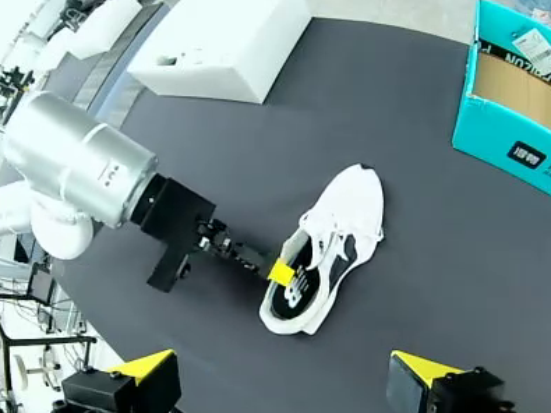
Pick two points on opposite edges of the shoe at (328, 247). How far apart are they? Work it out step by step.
Real size ≈ 28.0 cm
Endpoints: (268, 329), (378, 180)
Size in the image = √((378 - 268)² + (329 - 180)²) = 185 px
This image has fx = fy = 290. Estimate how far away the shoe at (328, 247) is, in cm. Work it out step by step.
Depth = focal length · real size / size in the image = 290 · 28.0 / 185 = 43.9 cm
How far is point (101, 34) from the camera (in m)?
0.883
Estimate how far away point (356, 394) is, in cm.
43.1
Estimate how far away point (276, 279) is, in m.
0.367
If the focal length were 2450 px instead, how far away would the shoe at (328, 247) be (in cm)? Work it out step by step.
Depth = focal length · real size / size in the image = 2450 · 28.0 / 185 = 370.8 cm
